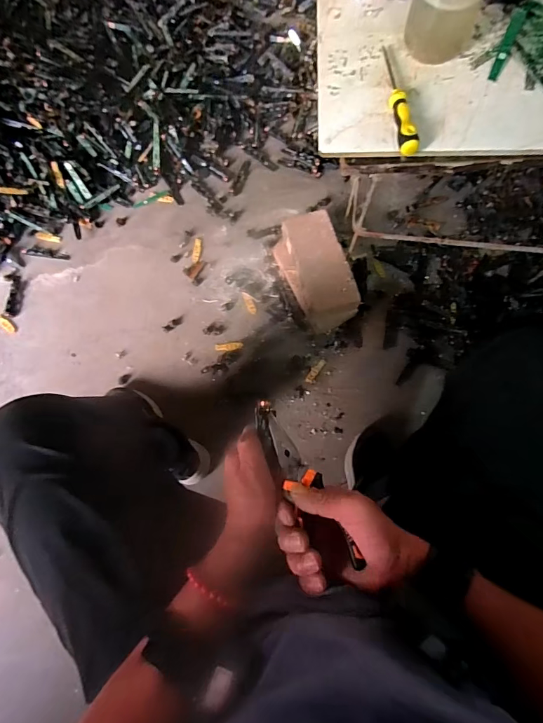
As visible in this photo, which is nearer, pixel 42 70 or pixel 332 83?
pixel 332 83

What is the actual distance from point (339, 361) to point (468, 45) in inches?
21.02

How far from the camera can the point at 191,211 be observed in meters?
0.907

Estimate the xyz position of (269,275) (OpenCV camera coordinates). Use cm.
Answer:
(-0.5, -18.9, 86.2)

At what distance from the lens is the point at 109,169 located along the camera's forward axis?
890 millimetres

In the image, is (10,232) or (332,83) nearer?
(332,83)

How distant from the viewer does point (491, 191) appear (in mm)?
870

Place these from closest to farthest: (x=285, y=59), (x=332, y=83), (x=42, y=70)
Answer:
1. (x=332, y=83)
2. (x=42, y=70)
3. (x=285, y=59)

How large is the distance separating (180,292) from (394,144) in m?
0.554

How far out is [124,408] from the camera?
56.1 cm

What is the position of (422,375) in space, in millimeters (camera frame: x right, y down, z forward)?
(308, 28, 801)

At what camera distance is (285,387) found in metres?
0.817

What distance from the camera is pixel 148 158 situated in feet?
2.931

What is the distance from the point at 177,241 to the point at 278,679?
821 millimetres

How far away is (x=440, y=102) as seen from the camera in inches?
17.91

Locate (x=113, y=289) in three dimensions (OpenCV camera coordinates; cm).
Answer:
(-34.9, -15.9, 86.7)

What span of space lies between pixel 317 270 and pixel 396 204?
0.288m

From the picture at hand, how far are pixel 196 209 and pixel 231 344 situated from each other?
332mm

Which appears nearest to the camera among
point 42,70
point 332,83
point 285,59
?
point 332,83

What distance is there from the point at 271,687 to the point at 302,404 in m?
0.552

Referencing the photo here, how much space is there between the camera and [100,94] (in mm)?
848

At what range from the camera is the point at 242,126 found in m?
0.925

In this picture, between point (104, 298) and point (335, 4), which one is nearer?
point (335, 4)
